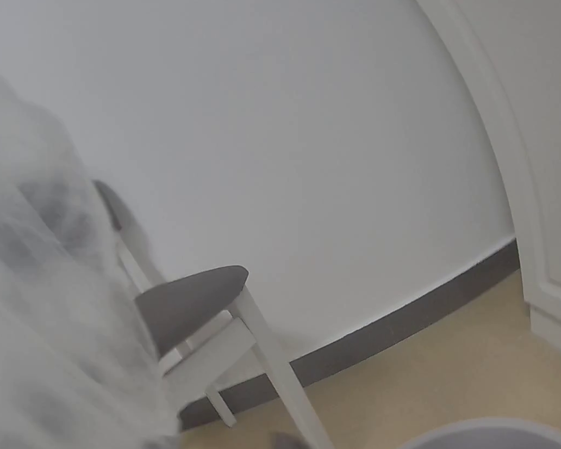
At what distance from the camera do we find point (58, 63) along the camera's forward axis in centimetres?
54.3

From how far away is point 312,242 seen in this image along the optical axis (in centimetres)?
65.2

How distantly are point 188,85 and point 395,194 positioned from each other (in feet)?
1.72

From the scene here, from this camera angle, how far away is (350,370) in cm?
67.1

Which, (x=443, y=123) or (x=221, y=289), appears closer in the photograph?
(x=221, y=289)

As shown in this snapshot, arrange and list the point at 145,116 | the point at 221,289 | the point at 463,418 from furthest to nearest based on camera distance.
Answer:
the point at 145,116, the point at 463,418, the point at 221,289

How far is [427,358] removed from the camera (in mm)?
590

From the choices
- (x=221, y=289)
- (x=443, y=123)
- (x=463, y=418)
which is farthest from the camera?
(x=443, y=123)

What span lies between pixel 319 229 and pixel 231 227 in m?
0.20

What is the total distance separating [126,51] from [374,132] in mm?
596

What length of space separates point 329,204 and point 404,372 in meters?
0.42

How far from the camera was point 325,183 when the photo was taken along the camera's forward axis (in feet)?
2.12

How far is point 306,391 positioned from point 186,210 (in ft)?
1.82

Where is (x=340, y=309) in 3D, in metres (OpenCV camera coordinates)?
(0.153, 0.203, 0.674)

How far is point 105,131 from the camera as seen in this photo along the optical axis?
22.69 inches

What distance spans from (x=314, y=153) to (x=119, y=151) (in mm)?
442

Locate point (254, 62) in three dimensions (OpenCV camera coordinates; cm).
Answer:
(-4.4, -36.3, 60.6)

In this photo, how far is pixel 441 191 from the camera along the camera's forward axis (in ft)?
2.23

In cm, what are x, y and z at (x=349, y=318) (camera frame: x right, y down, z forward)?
(18.0, 22.7, 67.8)

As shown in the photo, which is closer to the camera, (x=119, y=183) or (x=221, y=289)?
(x=221, y=289)

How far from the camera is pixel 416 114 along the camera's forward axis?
2.154 ft

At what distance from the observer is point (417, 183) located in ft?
2.20
